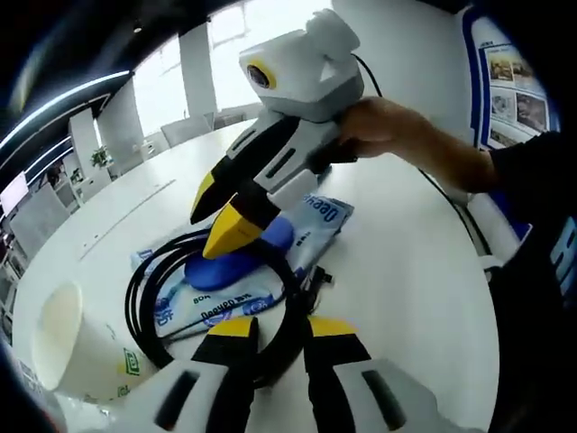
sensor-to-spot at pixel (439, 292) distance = 4.9 in.
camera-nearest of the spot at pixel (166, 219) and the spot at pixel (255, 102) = The spot at pixel (166, 219).
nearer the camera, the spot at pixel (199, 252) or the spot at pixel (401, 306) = The spot at pixel (401, 306).
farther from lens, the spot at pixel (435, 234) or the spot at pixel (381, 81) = The spot at pixel (381, 81).
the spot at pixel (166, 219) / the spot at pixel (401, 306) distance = 12.6 in.
